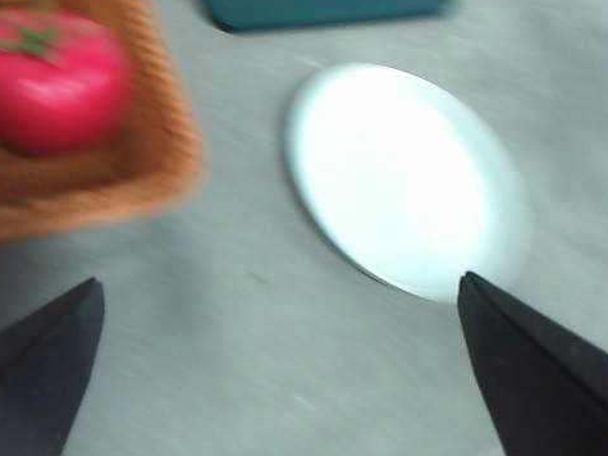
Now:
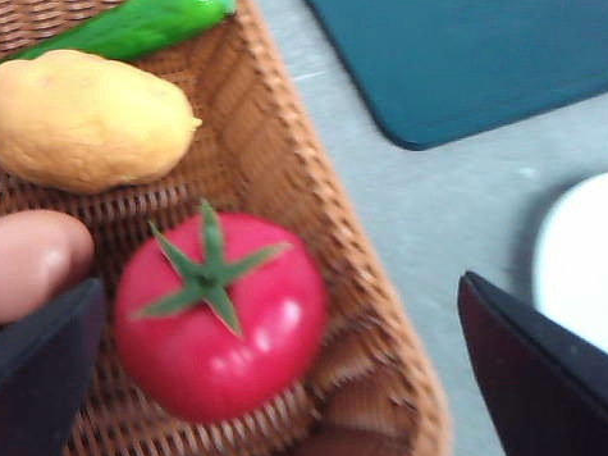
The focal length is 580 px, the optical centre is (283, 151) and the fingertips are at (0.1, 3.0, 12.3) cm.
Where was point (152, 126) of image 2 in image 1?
out of view
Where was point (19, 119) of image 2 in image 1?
out of view
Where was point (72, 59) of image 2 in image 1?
out of view
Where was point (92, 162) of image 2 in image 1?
out of view
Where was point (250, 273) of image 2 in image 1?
[73, 42]
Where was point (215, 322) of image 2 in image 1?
[42, 64]
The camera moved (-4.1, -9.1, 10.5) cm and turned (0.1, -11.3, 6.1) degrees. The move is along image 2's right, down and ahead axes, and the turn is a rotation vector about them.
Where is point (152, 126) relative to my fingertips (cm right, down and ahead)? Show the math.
Match in image 1: out of view, so can't triangulate
Depth: about 26.1 cm
Right of the camera = (x - centre x) * depth / focal length = (152 - 283) * 26.1 / 580 = -5.9 cm
Down from the camera = (y - centre y) * depth / focal length = (126 - 151) * 26.1 / 580 = -1.1 cm
Offset = (right, down, depth) - fingertips = (-5.9, -1.1, 26.1) - (0.1, 3.0, 12.3) = (-6.0, -4.1, 13.8) cm
Between the fingers? no
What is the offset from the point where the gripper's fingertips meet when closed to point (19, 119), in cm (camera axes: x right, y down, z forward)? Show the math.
Match in image 1: out of view, so can't triangulate
Depth: about 24.9 cm
Right of the camera = (x - centre x) * depth / focal length = (19 - 283) * 24.9 / 580 = -11.3 cm
Down from the camera = (y - centre y) * depth / focal length = (119 - 151) * 24.9 / 580 = -1.4 cm
Offset = (right, down, depth) - fingertips = (-11.3, -1.4, 24.9) - (0.1, 3.0, 12.3) = (-11.4, -4.4, 12.6) cm
Between the fingers? no
